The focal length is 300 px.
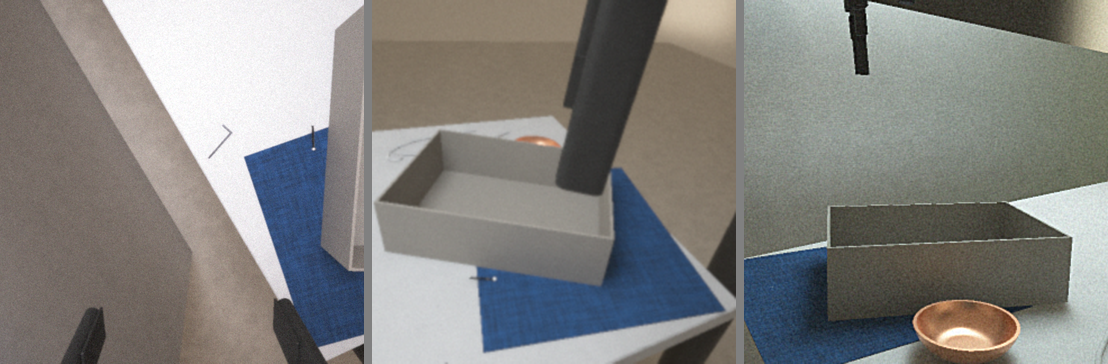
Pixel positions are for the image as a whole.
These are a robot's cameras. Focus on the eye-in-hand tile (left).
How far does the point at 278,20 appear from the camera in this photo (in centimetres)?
37.9

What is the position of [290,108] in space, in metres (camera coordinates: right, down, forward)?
(0.143, -0.097, 0.391)

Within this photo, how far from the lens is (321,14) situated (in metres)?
0.374

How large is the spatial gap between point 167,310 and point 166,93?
0.546 m

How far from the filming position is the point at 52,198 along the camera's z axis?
537mm

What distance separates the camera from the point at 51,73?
875mm

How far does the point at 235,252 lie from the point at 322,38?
1019 mm

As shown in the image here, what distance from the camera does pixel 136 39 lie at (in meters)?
0.395

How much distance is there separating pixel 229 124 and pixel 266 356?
129.9 cm

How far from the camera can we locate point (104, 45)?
1.204 m

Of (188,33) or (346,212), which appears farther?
(188,33)

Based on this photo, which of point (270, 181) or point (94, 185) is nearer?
point (270, 181)

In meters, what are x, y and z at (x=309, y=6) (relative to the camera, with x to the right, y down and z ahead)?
(0.161, -0.222, 0.374)

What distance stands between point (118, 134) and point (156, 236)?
0.479m

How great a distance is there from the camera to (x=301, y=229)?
40.9cm

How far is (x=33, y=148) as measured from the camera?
0.566 meters

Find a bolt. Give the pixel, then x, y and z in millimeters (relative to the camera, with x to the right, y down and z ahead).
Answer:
(313, 138), at (173, -57, 388)

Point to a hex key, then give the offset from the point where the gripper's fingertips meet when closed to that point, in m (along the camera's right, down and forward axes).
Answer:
[224,139], offset (0.055, -0.117, 0.268)
